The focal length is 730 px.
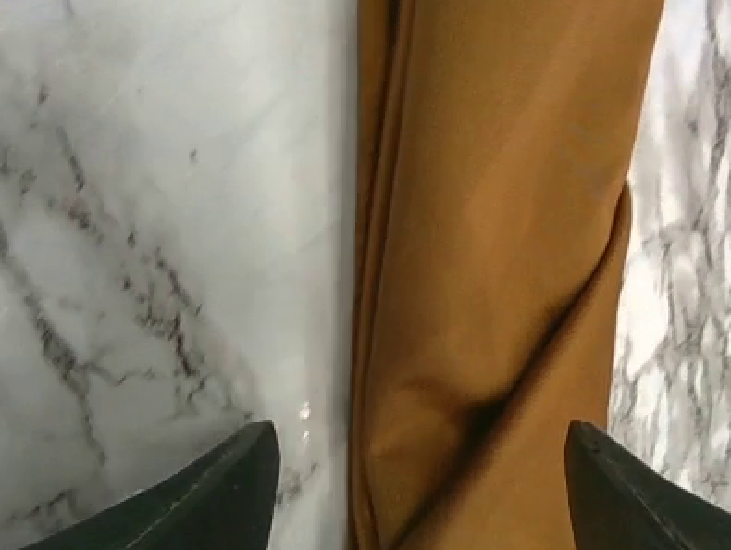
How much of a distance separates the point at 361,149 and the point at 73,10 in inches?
2.30

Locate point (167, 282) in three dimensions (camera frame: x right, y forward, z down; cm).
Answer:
(-3.7, 14.4, 0.2)

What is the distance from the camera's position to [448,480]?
0.172 m

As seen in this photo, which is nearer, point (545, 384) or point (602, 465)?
point (602, 465)

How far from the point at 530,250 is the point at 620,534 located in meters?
0.087

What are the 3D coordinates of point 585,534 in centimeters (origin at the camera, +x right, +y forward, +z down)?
(4.0, 12.4, 4.7)

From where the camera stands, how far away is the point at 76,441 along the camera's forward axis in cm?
13.8

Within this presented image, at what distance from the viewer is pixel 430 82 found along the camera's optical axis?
147 mm

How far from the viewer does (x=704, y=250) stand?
262mm

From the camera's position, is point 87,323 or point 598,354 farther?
point 598,354

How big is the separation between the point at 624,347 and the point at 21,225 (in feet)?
0.617

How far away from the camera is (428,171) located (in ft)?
0.500

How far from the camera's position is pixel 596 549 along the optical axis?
11.5 centimetres

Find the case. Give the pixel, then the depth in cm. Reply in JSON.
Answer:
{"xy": [500, 249], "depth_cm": 16.8}

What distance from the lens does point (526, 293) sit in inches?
6.93

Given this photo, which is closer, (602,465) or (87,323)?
(602,465)

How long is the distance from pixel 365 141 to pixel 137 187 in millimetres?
47

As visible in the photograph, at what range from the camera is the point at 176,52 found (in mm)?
138
